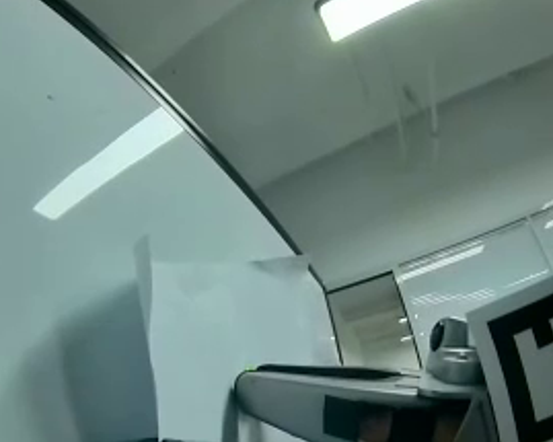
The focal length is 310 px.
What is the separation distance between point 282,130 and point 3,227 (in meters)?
2.655

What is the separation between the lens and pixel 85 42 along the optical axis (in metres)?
0.180

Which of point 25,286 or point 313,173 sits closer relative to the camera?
point 25,286

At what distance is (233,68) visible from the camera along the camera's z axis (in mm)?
2061

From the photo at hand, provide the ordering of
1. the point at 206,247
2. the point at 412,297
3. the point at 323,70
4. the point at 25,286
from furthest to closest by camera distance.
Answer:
the point at 412,297 → the point at 323,70 → the point at 206,247 → the point at 25,286

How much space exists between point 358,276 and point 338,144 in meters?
1.138

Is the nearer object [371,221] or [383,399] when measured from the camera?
[383,399]

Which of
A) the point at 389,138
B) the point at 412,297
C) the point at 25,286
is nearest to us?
the point at 25,286

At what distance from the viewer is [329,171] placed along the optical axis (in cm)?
306.8

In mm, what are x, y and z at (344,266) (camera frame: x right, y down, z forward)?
(584, 371, 2751)

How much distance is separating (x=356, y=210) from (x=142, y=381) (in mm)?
2868

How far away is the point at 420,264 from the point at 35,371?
9.278ft

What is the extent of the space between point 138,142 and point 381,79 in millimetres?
2575

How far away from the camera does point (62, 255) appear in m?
0.096

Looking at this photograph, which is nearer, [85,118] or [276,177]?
[85,118]

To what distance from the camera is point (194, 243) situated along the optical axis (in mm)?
202

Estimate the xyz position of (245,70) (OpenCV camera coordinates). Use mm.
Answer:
(-160, -1012, 2098)

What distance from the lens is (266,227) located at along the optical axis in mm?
413

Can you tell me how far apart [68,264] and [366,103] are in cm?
276.4

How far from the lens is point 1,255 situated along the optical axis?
0.233ft

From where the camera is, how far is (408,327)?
2899 millimetres

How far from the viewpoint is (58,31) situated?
156 millimetres

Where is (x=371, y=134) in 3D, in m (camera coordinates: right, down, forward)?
(0.836, -0.754, 2.883)
